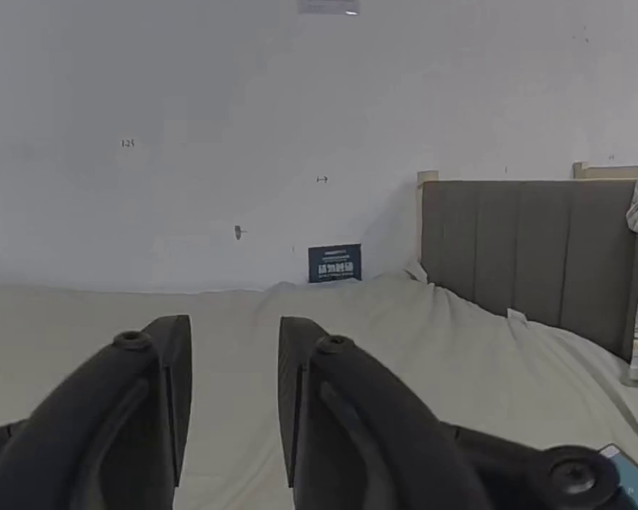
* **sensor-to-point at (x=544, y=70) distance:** 147 cm
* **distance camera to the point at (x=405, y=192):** 137 cm
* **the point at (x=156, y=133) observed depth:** 113 cm
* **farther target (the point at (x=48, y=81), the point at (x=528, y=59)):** The point at (x=528, y=59)
